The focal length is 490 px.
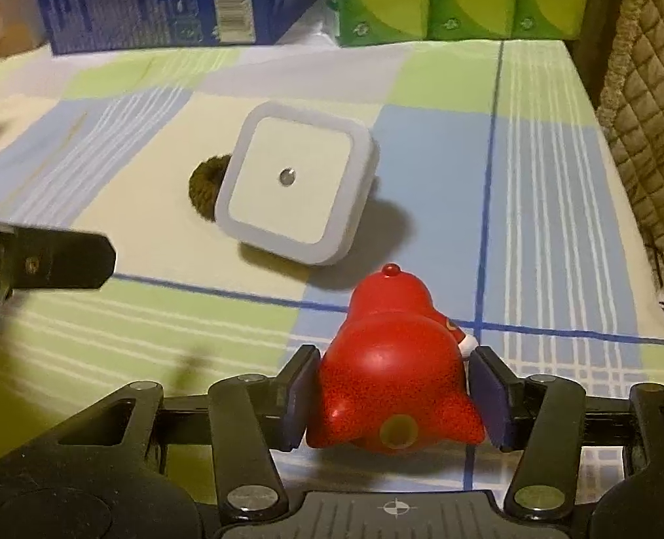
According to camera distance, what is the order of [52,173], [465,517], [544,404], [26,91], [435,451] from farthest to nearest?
[26,91], [52,173], [435,451], [544,404], [465,517]

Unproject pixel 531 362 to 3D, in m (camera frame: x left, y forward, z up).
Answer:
(-0.078, 0.181, -0.038)

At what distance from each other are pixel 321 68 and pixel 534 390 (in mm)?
329

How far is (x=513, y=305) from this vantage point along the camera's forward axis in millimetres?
201

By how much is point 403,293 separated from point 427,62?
0.922 feet

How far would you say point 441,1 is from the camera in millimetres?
370

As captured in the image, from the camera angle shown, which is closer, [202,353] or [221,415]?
[221,415]

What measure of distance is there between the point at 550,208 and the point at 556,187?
2.1cm

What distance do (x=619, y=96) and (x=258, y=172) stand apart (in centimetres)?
44.5

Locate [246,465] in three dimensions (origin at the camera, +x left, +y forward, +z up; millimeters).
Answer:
(13, 69, -29)

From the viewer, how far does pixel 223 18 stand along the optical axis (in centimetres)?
38.7

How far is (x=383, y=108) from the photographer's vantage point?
0.316 meters

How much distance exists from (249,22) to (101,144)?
0.173 m

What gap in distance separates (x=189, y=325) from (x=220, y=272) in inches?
1.25

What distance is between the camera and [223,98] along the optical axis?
0.339 meters

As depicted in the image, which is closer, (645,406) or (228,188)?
(645,406)

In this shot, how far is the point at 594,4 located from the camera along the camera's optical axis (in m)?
0.417

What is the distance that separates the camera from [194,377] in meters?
0.189

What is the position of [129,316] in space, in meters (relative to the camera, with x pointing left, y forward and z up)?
(0.093, 0.211, -0.022)

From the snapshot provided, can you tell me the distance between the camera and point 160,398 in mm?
90

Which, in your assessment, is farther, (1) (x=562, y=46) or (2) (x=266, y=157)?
(1) (x=562, y=46)

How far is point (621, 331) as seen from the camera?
0.606ft

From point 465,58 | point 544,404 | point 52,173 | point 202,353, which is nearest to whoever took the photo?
point 544,404
